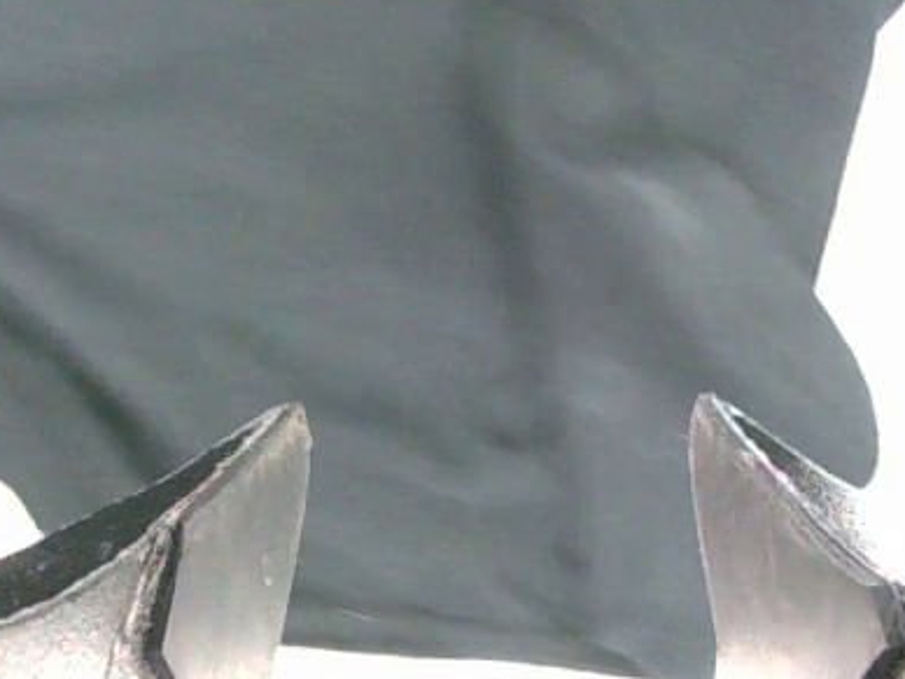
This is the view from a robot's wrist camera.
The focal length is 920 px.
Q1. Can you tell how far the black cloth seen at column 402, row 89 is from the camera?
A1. 8.9 inches

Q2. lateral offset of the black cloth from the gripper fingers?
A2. left: 0.9 inches

